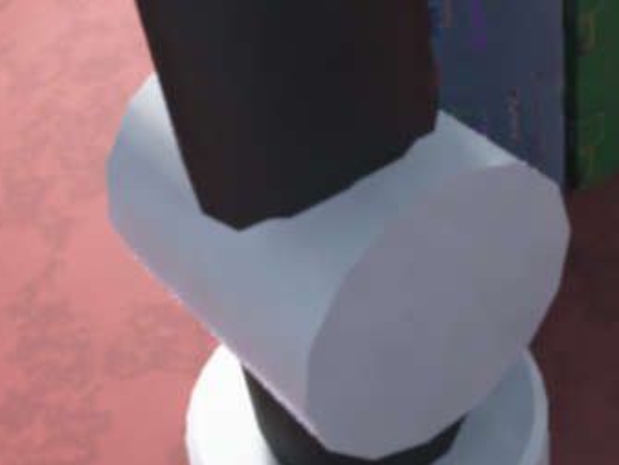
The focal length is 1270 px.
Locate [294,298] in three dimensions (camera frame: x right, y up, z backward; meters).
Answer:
(-0.004, -0.018, -0.336)

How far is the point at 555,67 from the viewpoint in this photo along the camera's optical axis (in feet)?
1.539

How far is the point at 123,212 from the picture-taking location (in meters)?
0.399

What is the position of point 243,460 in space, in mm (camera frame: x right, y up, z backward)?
(-23, -80, -446)

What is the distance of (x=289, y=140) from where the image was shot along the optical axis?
1.057 ft

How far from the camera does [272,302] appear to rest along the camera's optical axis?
34.2 centimetres

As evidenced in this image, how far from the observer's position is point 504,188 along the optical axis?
1.143ft

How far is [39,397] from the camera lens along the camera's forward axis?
0.527m

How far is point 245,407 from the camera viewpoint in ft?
1.520

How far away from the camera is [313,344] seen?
331 millimetres

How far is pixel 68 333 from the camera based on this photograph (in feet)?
1.807
